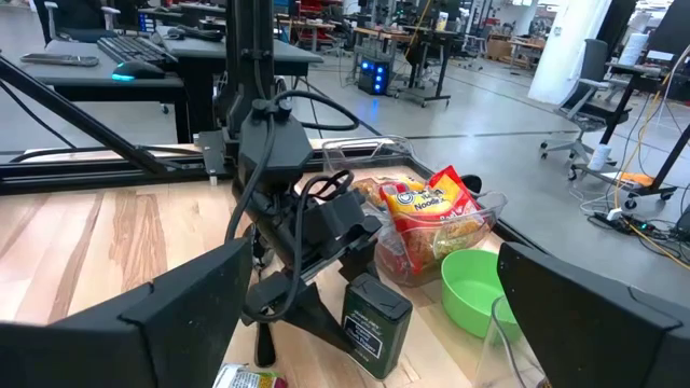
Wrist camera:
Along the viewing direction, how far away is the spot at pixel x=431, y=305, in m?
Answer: Roughly 0.42 m
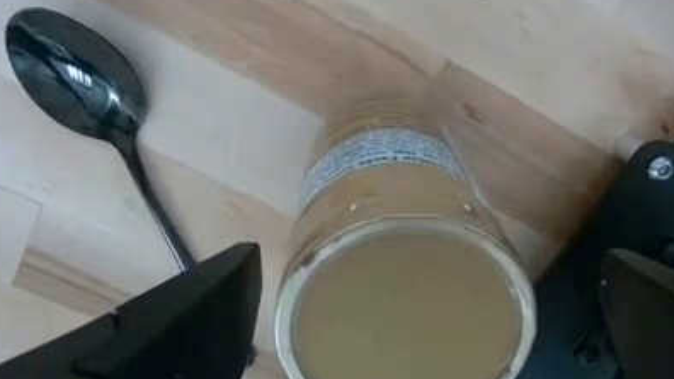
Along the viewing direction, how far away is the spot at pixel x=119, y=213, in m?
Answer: Roughly 0.24 m
